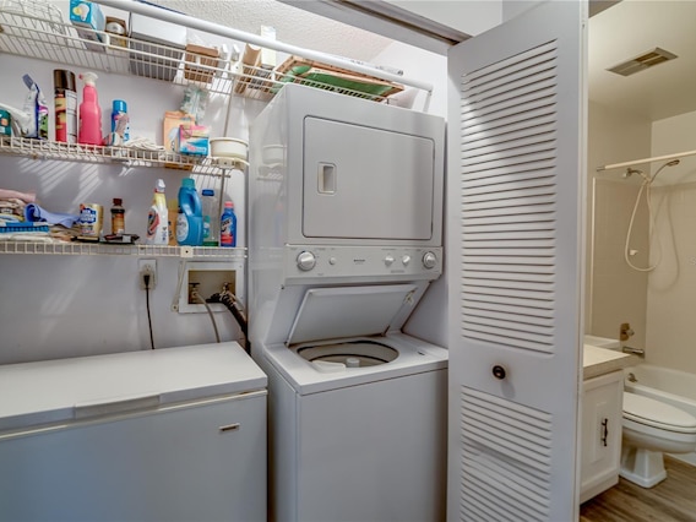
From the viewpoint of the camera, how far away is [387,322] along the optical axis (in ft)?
7.13

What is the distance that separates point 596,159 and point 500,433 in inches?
128

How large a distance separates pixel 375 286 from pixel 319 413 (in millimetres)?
684

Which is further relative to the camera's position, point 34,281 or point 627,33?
point 627,33

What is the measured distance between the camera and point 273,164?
1698 mm

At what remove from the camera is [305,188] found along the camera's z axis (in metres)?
1.57

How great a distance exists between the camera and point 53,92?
1.83m

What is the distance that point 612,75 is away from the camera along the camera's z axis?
3014 mm

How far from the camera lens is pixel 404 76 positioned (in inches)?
82.8

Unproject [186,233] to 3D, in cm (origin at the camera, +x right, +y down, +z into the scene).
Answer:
(-86, -15, 189)

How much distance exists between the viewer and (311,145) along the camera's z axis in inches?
61.8

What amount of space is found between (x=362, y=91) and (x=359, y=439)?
193 cm

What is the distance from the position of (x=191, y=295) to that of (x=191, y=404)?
0.90m

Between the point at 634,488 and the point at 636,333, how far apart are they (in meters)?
1.93

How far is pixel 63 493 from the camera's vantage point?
4.07 ft

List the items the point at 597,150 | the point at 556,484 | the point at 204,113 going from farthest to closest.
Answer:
the point at 597,150
the point at 204,113
the point at 556,484

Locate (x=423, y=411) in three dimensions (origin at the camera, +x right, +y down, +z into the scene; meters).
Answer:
(0.37, 0.74, 1.76)

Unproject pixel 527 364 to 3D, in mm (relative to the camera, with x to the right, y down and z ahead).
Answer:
(696, 403, 1402)

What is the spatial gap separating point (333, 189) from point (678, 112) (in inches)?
166

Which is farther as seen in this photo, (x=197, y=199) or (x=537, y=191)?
(x=197, y=199)

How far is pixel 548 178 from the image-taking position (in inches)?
52.0

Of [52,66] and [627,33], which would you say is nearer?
[52,66]

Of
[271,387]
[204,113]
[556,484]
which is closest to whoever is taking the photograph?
[556,484]
